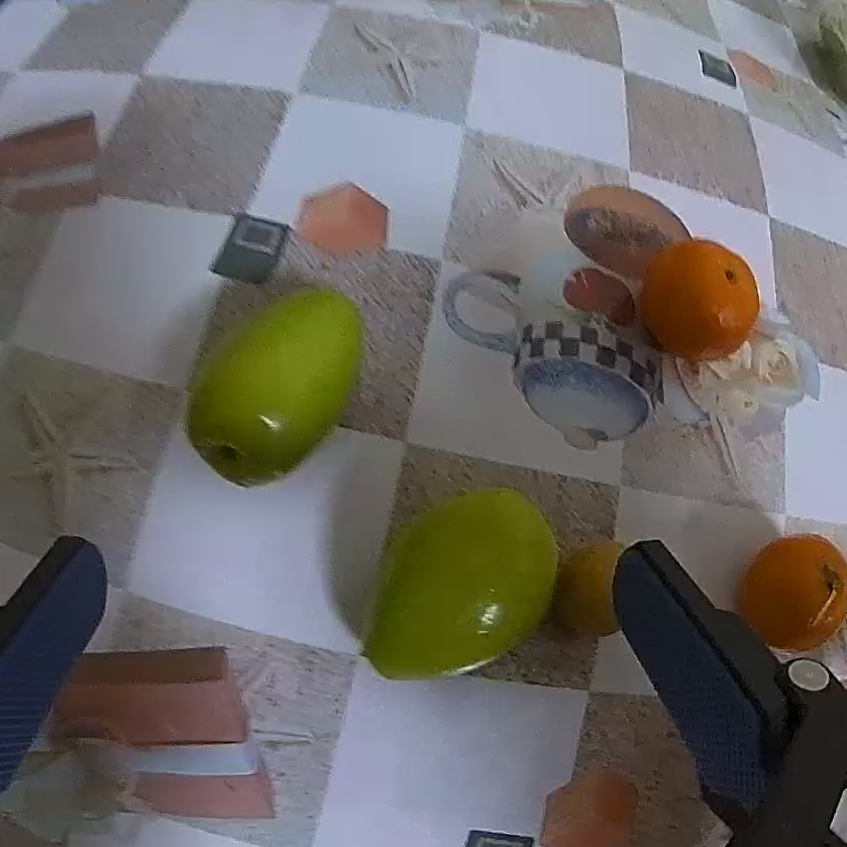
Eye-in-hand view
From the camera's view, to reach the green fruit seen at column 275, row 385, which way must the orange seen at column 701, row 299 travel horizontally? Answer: Left.
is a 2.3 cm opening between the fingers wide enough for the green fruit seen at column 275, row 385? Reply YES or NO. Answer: NO.
